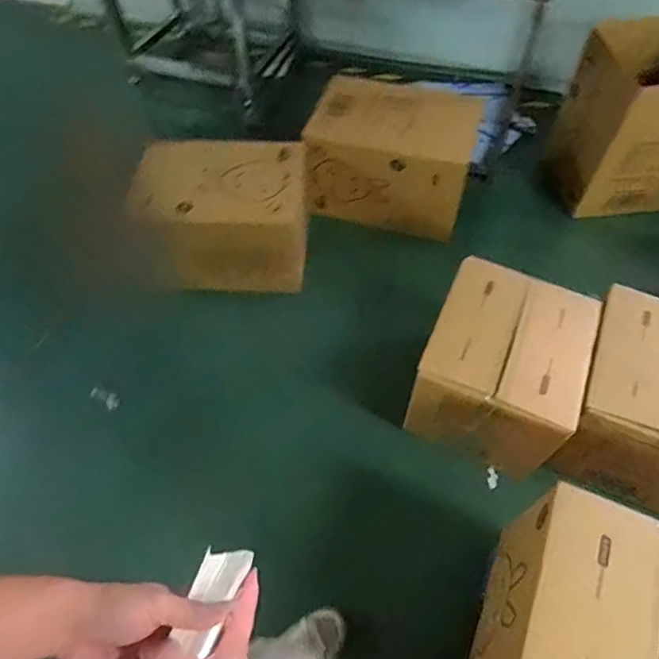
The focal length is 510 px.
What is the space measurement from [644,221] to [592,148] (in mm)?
334

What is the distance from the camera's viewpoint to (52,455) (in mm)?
1599

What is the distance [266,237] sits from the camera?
1545mm

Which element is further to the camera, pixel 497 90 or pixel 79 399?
pixel 497 90

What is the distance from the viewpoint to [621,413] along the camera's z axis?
3.484 feet

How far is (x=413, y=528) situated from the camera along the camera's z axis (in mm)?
1133

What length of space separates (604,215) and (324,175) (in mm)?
990

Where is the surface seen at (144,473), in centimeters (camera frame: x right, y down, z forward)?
(-58.9, 45.5, 165.6)

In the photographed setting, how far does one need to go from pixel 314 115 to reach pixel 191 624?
142.5cm

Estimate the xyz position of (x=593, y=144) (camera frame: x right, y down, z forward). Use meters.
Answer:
(0.852, -0.601, 1.625)

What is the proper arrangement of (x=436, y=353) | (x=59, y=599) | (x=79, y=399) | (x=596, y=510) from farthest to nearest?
(x=79, y=399)
(x=436, y=353)
(x=596, y=510)
(x=59, y=599)

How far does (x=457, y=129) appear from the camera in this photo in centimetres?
151.8

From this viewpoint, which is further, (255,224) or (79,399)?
(79,399)

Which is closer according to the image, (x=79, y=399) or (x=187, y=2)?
(x=79, y=399)

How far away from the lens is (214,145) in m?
1.478

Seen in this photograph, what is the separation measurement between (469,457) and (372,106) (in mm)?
1082

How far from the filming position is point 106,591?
16.73 inches

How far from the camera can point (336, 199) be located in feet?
5.662

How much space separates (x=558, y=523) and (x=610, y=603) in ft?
0.399

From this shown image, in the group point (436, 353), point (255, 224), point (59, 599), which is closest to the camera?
point (59, 599)

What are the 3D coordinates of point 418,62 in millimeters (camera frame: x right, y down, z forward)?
(383, -1147, 2131)

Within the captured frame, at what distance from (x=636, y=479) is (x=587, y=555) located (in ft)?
1.612

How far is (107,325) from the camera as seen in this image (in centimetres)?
161.1
